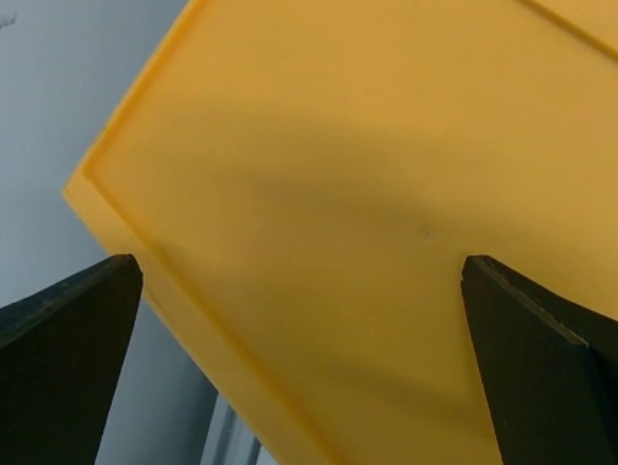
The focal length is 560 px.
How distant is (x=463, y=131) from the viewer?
15.2 centimetres

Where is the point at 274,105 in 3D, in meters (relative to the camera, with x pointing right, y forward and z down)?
(-0.011, 0.177, -0.040)

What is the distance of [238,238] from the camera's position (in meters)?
0.181

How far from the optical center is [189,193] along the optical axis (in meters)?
0.189

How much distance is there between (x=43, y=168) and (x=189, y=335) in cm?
17.4

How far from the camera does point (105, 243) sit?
0.663 ft

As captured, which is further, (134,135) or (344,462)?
(134,135)

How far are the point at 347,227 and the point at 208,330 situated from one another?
5.7 cm

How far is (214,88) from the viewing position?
0.187m

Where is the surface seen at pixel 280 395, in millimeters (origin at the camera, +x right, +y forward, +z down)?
(-9, 172, 49)

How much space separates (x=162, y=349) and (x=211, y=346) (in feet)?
0.890

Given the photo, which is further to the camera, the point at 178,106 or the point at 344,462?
the point at 178,106

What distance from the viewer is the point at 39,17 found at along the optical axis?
0.280 m

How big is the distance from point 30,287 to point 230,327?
0.190 m

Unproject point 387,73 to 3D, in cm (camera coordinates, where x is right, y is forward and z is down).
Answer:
(2.3, 16.2, -4.7)

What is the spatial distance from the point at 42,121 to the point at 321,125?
0.195m

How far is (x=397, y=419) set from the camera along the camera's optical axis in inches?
6.16

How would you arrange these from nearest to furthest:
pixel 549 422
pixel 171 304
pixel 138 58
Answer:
1. pixel 549 422
2. pixel 171 304
3. pixel 138 58

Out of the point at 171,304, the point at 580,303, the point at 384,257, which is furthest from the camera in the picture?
the point at 171,304

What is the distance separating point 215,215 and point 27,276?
18.3 cm

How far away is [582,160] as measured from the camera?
0.139 metres

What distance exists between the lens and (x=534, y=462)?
10.5 centimetres
